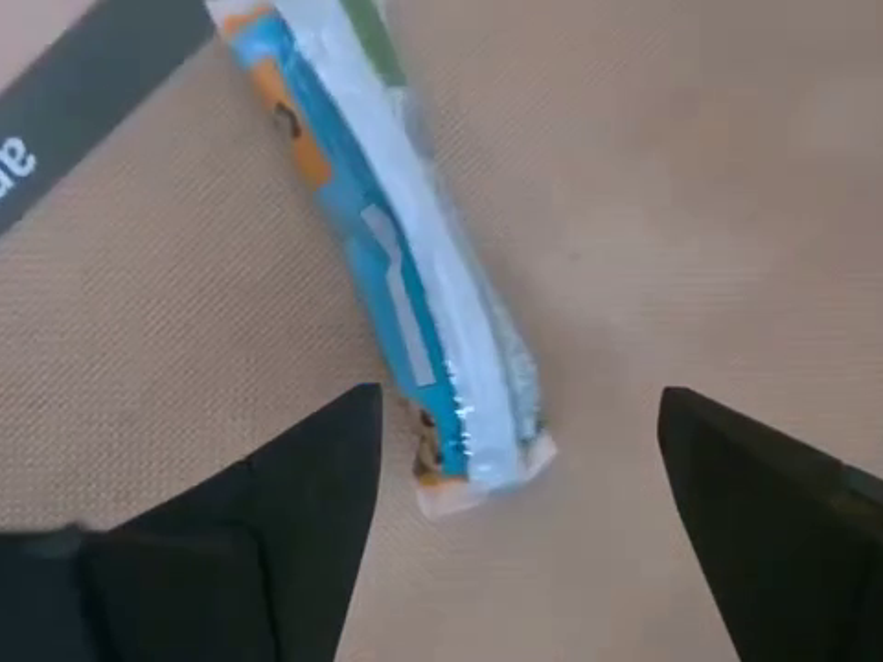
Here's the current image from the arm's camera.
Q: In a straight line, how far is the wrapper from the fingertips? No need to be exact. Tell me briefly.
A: Estimated at 0.10 m.
